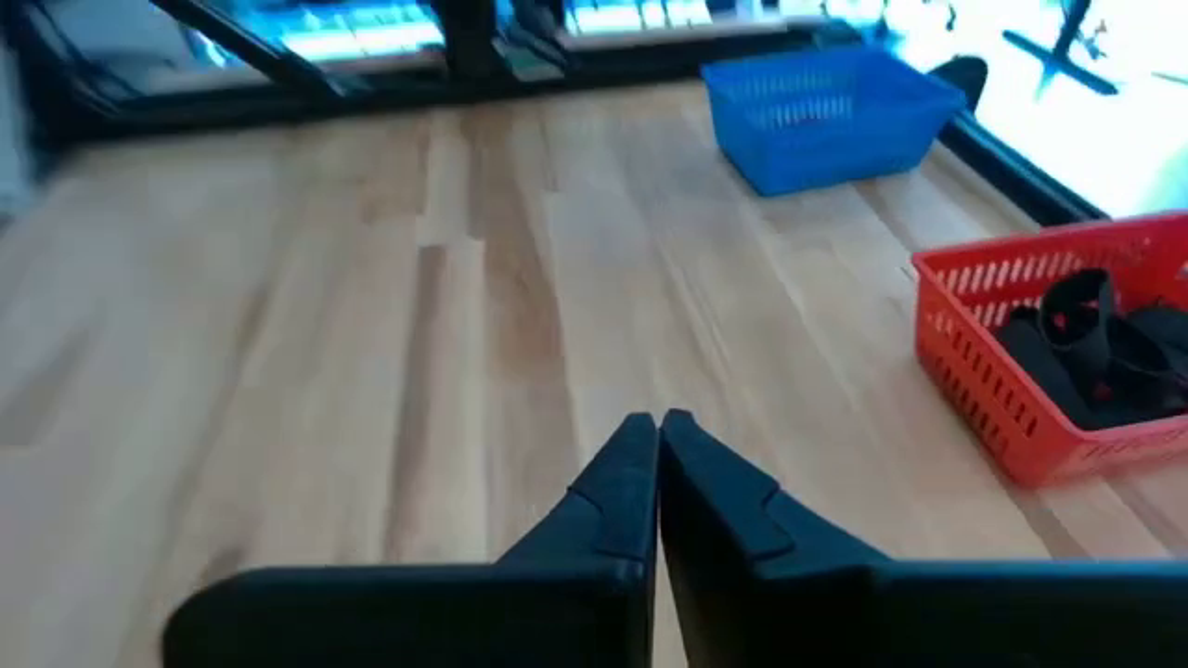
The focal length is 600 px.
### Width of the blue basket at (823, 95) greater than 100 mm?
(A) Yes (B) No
A

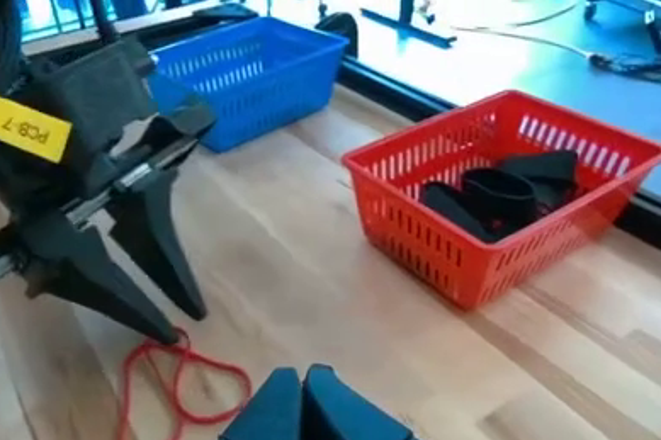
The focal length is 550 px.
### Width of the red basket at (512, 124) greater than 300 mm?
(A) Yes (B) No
B

